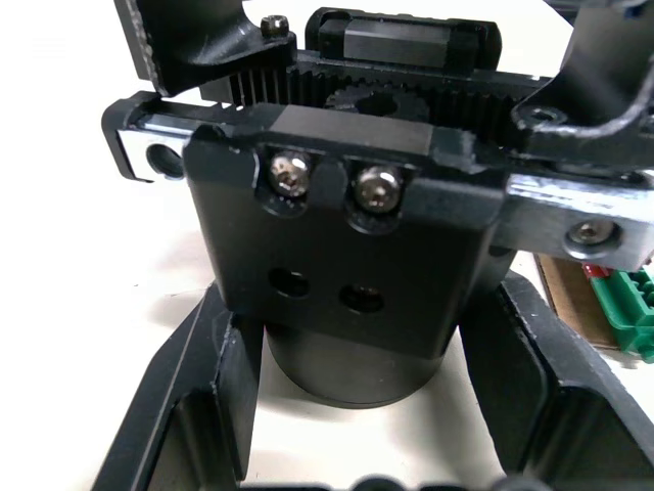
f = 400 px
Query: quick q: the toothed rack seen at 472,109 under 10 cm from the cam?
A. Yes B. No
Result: A. Yes
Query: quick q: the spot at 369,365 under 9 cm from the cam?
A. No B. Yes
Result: B. Yes
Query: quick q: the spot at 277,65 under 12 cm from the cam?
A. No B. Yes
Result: B. Yes
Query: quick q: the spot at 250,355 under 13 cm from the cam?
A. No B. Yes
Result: B. Yes
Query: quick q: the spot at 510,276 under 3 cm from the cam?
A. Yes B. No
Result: B. No
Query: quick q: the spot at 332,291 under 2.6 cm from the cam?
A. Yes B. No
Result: B. No
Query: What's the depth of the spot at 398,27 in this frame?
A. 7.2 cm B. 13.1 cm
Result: A. 7.2 cm
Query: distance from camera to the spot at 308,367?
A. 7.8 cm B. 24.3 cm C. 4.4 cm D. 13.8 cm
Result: A. 7.8 cm
